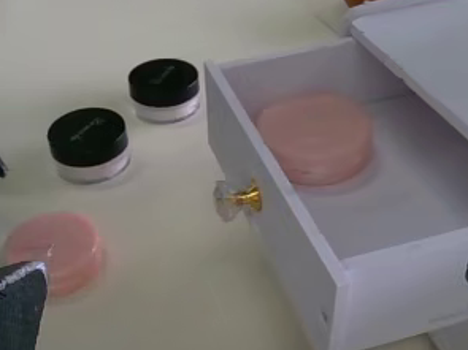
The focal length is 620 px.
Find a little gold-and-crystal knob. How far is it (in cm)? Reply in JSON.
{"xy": [229, 203], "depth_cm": 26.1}
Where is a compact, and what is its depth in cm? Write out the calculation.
Location: (89, 141)
Opposite edges: (52, 153), (128, 137)
Size in the image = √((128 - 52)² + (153 - 137)²) = 78 px
Actual size ≈ 5.1 cm
Distance from the camera = focal length · actual size / size in the image = 620 · 5.1 / 78 = 40.5 cm
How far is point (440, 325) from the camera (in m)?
0.23
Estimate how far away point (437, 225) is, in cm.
25.6
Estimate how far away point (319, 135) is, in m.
0.29
